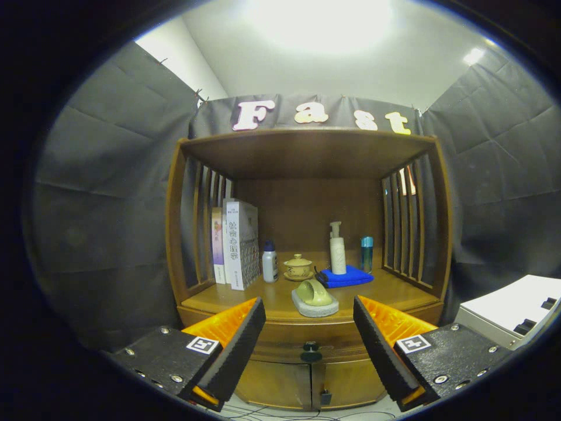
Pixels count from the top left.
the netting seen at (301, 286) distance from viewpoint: netting not visible
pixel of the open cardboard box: no open cardboard box in view
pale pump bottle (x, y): (336, 250)
